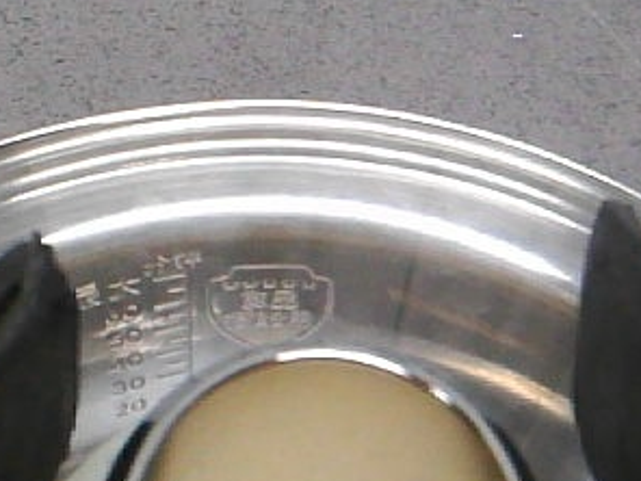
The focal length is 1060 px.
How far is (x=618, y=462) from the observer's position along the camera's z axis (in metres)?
0.10

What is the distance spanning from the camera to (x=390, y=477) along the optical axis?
113 mm

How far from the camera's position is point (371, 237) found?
223mm

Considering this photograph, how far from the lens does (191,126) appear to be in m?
0.22

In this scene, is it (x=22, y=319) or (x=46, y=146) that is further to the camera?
(x=46, y=146)

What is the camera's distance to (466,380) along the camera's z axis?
227 mm

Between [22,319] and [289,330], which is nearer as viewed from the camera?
[22,319]

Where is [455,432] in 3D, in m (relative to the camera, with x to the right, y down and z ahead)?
(0.015, 0.020, 0.119)

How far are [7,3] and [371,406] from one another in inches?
15.42

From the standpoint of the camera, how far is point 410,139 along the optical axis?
22.7cm

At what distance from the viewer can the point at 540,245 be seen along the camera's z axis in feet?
0.71

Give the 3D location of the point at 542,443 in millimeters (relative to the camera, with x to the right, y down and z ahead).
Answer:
(45, 41, 223)

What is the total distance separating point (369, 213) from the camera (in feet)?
0.73

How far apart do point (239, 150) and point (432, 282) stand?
0.05 metres

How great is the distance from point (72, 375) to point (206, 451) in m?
0.02

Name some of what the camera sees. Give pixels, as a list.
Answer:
- steel-rimmed glass lid [312, 165]

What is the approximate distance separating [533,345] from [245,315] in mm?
60

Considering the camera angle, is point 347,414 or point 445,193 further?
point 445,193
